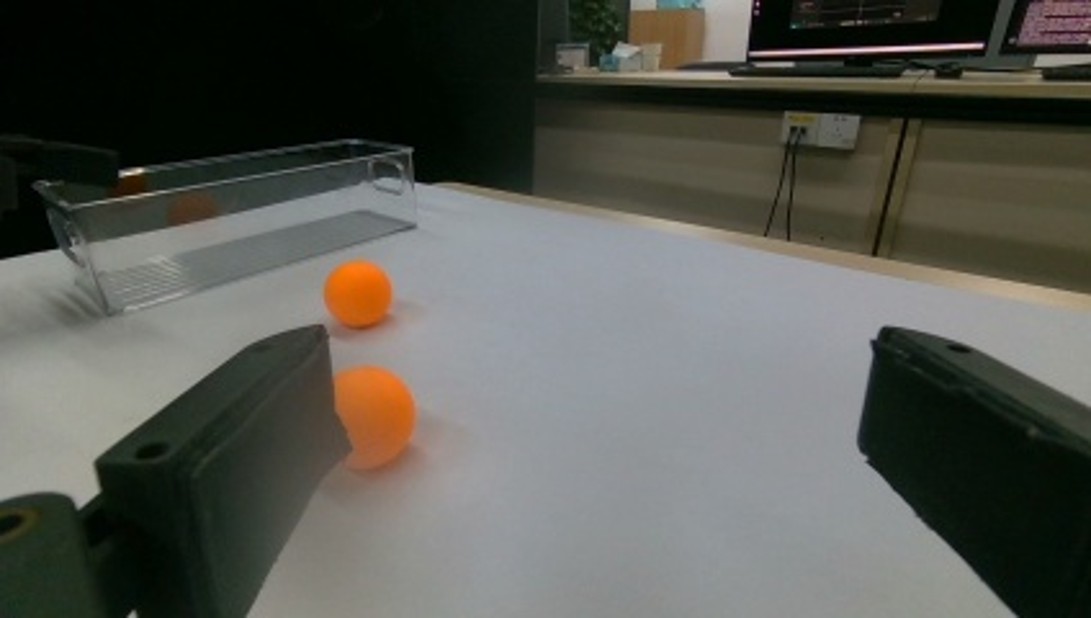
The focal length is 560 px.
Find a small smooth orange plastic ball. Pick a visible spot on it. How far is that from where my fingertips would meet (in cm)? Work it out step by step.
Where the fingertips would meet: pixel (588, 341), depth ≈ 11.2 cm
Small smooth orange plastic ball: pixel (374, 397), depth ≈ 20.7 cm
Ahead = object depth − fingertip depth = 20.7 − 11.2 = 9.5 cm
Right of the fingertips ≈ -7.2 cm
Down from the fingertips ≈ 2.7 cm
Total distance = √(ahead² + right² + down²) = √(9.5² + (-7.2)² + 2.7²) = 12.2 cm
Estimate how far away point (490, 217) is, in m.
0.54
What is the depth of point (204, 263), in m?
0.38
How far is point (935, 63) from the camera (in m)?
1.56
